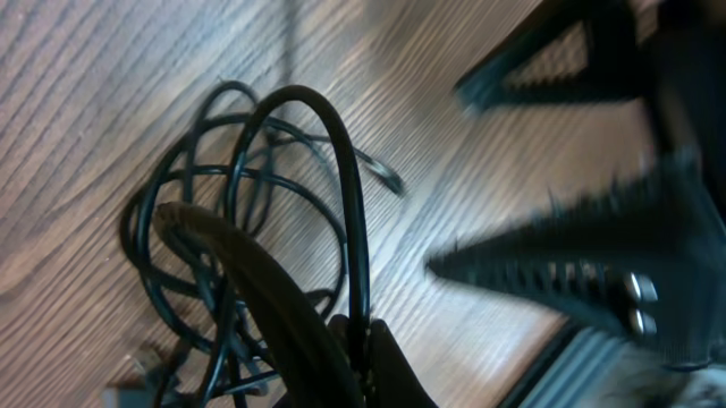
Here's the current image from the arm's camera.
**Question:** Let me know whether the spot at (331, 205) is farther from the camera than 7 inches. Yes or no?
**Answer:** Yes.

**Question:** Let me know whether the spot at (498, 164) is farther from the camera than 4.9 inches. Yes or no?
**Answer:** Yes.

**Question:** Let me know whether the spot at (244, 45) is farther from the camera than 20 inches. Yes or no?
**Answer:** No.

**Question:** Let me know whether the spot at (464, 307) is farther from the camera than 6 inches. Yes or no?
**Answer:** Yes.

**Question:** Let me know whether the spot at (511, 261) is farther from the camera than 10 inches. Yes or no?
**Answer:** No.

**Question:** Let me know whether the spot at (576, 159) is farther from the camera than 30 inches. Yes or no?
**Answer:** No.

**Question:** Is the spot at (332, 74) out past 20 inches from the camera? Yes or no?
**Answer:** No.

